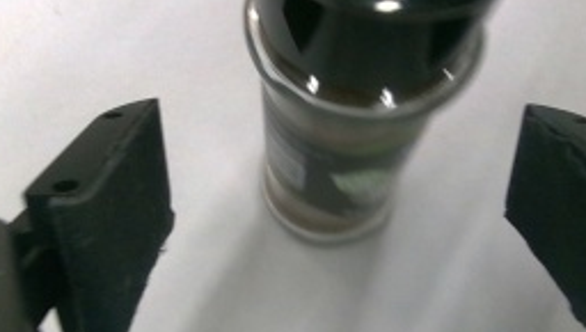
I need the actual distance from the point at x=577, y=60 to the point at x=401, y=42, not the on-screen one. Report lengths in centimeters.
14.4 cm

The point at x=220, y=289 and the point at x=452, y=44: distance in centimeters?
I get 9.8 cm.

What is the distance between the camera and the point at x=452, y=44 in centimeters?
Estimated at 7.3 cm.

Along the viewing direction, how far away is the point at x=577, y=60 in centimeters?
Depth: 17.9 cm.

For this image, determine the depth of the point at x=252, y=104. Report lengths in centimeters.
16.9 cm or so.

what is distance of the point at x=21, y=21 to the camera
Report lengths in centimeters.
Somewhere near 18.2 cm.

